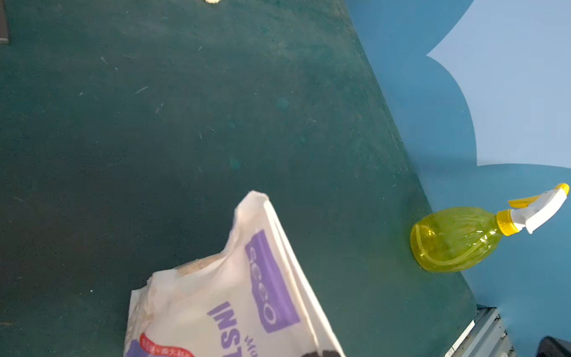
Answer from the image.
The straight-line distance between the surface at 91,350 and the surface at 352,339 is 24.9 centimetres.
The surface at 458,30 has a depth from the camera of 44.0 centimetres.
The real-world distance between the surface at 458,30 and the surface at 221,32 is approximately 36.9 centimetres.
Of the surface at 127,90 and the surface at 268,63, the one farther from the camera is the surface at 268,63.
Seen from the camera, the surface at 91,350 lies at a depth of 21.9 centimetres.
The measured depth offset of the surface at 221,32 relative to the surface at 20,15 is 9.8 centimetres.
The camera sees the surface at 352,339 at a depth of 31.8 centimetres.
